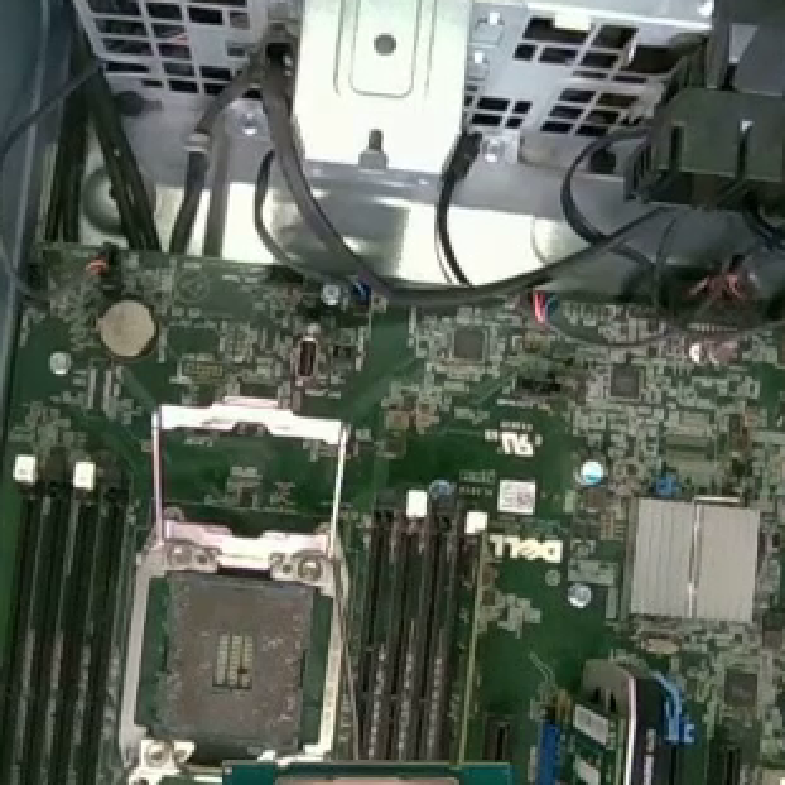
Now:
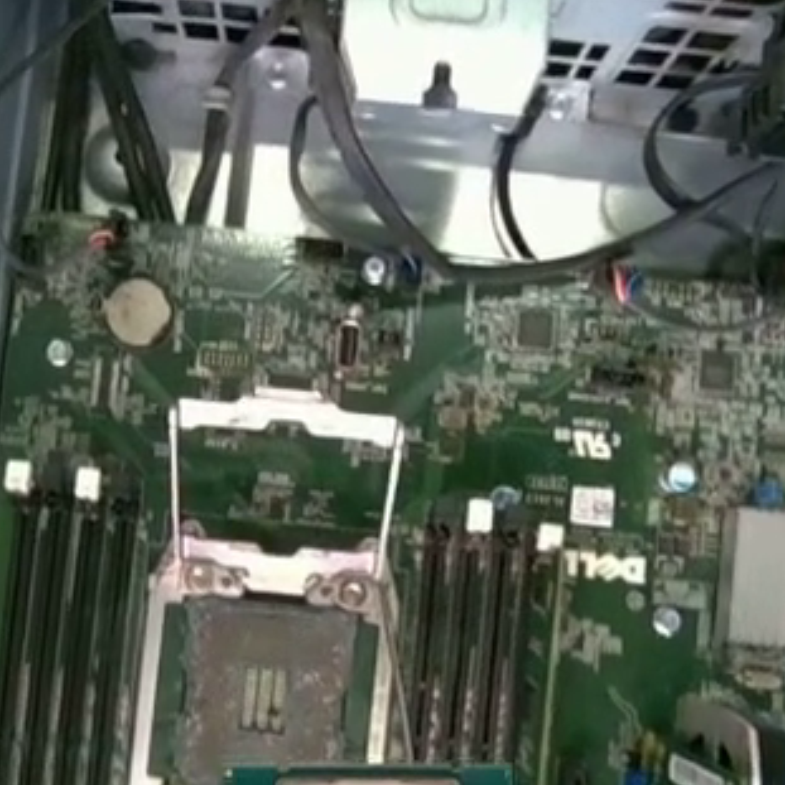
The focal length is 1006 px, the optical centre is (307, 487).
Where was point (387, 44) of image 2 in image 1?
[330, 114]
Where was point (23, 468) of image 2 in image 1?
[30, 461]
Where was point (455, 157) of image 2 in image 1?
[405, 195]
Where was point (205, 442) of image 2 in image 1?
[185, 441]
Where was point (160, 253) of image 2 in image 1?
[147, 278]
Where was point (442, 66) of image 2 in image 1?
[376, 133]
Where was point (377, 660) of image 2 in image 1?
[331, 627]
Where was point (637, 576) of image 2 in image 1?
[555, 557]
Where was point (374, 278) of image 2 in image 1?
[331, 300]
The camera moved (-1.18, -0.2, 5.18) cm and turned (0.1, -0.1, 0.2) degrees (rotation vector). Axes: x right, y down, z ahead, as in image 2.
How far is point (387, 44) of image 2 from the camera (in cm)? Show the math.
In image 1: (330, 114)
Lens distortion: small
With the camera's turn undone = (330, 114) rotated by (-0.1, 0.1, -0.2) degrees = (330, 116)
Parallax in y = 116 - 44 = 72 px
Pixels from centre = 116 - 487 = -371 px
Depth = (focal length * move down - pixels from centre * move ahead) / parallax = (1006 * (-0.2) - (-371) * 5.18) / 72 = (-201.2 - (-1921.78)) / 72 = 1720.58 / 72 = 23.9 cm
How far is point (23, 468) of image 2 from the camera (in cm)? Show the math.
In image 1: (30, 461)
Lens distortion: small
With the camera's turn undone = (30, 461) rotated by (-0.1, 0.1, -0.2) degrees = (32, 464)
Parallax in x = 32 - 23 = 9 px, too small to triangulate
Depth: about 29.0 cm
